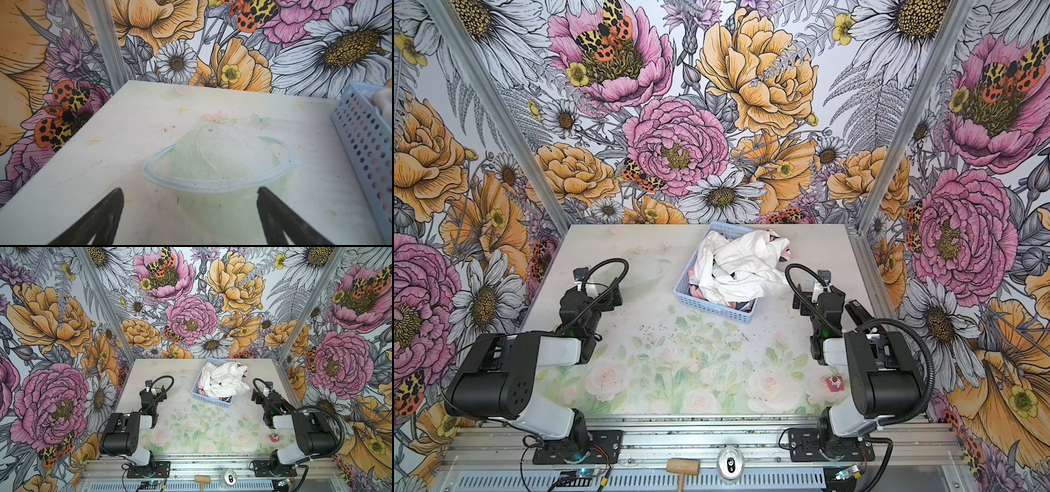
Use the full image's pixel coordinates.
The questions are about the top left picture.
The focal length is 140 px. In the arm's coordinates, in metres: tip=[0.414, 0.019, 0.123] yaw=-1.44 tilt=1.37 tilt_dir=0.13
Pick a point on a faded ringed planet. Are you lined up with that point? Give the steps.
Faded ringed planet: at (220, 161)
Going straight down, the gripper lands at: (187, 243)
Error right in the picture ≈ 0.057 m
Error up in the picture ≈ 0.105 m
Picture right, in the arm's axes = (cos(yaw), sin(yaw)) = (cos(-1.44), sin(-1.44)) = (0.130, -0.991)
Picture up, in the arm's axes = (-sin(yaw), cos(yaw)) = (0.991, 0.130)
Move = error right · picture right + error up · picture up = 0.057 · (0.130, -0.991) + 0.105 · (0.991, 0.130) = (0.111, -0.043) m
New position = tip + move = (0.414, 0.019) + (0.111, -0.043) = (0.525, -0.024) m
Length of the move = √(0.111² + (-0.043)²) = 0.119 m
Lined up (within 0.02 m)? 0.119 ≥ 0.02, so no
